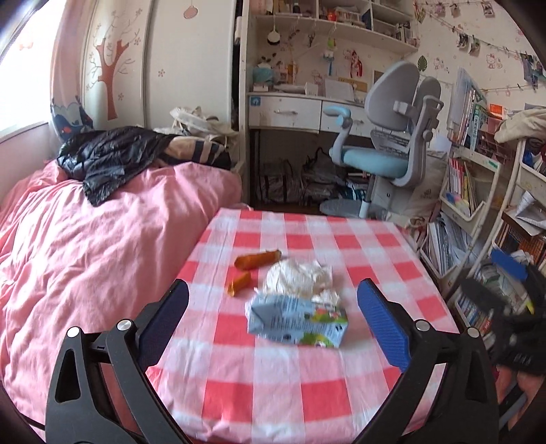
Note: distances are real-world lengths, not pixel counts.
Going straight from the spot at (392, 80) to the spot at (278, 97) covers 0.657 metres.
In this image, the depth of the spot at (274, 307) is roughly 0.244 metres.
Measured from the camera, the farther of the spot at (392, 80) and the spot at (345, 93) is the spot at (345, 93).
When the spot at (301, 96) and the spot at (251, 394) are compared by camera distance, the farther is the spot at (301, 96).
The estimated distance from the spot at (404, 252) to the spot at (274, 307) is 0.356 metres.
For the spot at (278, 97) versus the spot at (404, 252), closer to the camera is the spot at (404, 252).
Measured in 3D, the distance from the spot at (345, 93) to the spot at (251, 394) is 1.783 metres.
